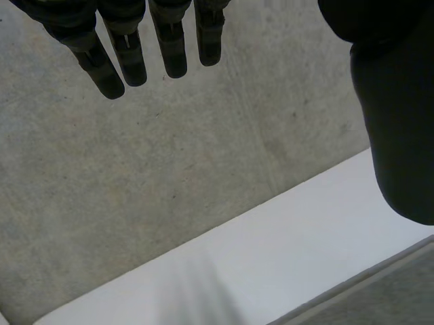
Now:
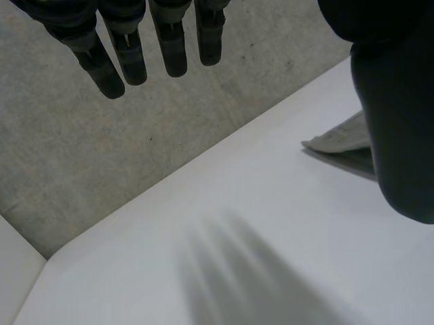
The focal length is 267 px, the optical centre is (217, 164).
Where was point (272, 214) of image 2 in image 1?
out of view
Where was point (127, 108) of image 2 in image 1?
[152, 158]
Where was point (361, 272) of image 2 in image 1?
out of view
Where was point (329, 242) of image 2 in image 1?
out of view
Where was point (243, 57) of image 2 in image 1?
[294, 114]
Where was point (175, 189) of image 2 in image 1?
[198, 275]
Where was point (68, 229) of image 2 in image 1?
[53, 295]
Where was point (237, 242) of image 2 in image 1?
out of view
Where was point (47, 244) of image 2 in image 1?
[23, 312]
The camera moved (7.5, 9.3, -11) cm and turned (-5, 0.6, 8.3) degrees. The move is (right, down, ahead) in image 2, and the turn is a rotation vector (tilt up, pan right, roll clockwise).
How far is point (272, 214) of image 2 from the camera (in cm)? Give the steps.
Same point in image 1: out of view, so can't triangulate
Depth by eye ≈ 29.8 cm
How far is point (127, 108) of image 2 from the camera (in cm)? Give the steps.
Same point in image 1: (152, 158)
Lens distortion: small
With the camera's turn undone = (152, 158) rotated by (5, -0.6, -8.3) degrees = (147, 144)
Disparity in y = 144 - 108 = 36 px
Pixels from centre = 144 - 164 = -20 px
Depth = (focal length × move down - pixels from centre × move ahead) / disparity = (267 × 9.3 - (-20) × (-11)) / 36 = (2483.1 - 220) / 36 = 2263.1 / 36 = 62.9 cm
